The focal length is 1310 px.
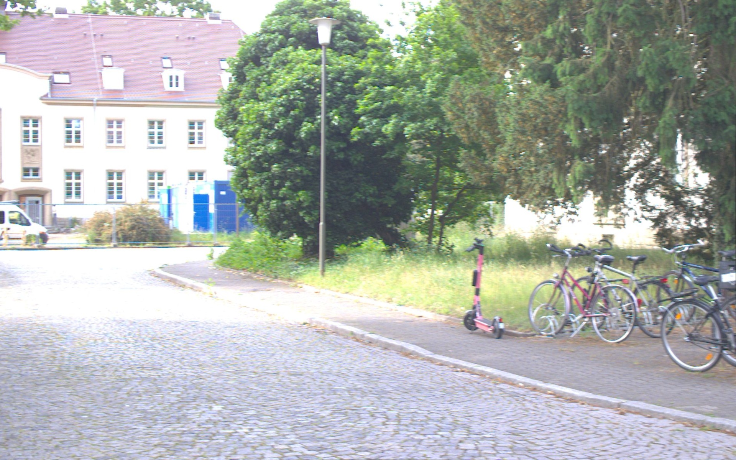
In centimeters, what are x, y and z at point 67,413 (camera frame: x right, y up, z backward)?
(-231, -144, -1016)

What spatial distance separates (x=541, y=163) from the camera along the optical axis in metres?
26.1

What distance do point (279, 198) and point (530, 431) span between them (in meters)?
21.5

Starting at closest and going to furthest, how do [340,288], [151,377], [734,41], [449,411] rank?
1. [449,411]
2. [151,377]
3. [734,41]
4. [340,288]

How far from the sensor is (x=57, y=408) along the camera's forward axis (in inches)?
411

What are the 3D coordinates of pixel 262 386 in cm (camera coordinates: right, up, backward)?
(-90, -140, -1145)

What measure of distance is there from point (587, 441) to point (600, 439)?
0.27m

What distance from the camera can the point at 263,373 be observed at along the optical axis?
12.6m

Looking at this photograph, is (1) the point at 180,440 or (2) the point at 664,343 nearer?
(1) the point at 180,440

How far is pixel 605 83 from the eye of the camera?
21.3m

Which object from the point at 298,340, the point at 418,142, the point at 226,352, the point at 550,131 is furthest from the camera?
the point at 418,142

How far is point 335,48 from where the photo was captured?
27.1 m

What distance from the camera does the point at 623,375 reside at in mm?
12649

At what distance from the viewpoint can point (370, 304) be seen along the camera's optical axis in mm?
22221

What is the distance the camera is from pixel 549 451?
340 inches

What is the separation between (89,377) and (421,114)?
17.6 meters

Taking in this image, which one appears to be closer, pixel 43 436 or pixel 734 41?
pixel 43 436

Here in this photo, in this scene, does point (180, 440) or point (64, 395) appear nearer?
point (180, 440)

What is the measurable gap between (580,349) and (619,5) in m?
8.37

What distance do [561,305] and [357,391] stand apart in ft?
17.9

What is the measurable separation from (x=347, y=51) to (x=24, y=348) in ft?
57.9

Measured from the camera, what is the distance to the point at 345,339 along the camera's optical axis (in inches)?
665

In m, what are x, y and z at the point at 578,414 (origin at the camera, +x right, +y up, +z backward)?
(1.71, -1.51, -10.54)
